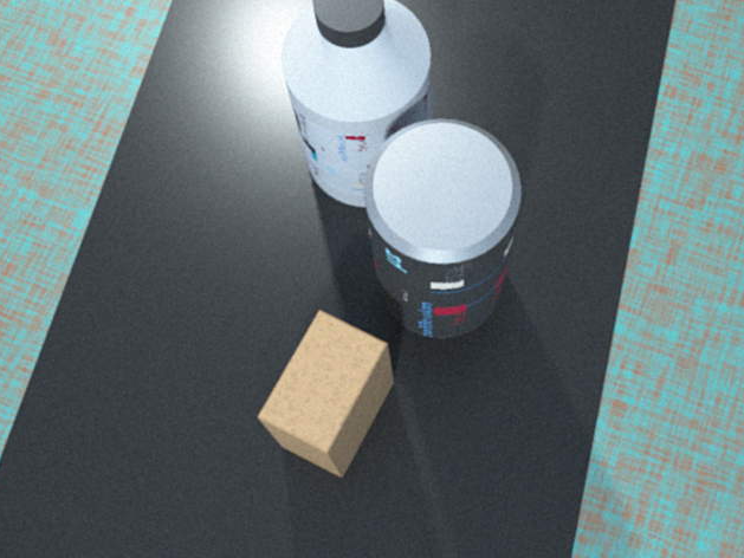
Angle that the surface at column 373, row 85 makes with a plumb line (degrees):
37
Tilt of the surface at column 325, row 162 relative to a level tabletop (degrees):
90
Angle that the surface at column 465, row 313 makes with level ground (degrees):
90
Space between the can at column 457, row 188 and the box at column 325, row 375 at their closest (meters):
0.027
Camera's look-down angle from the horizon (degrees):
71
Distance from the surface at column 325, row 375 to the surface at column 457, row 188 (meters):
0.100
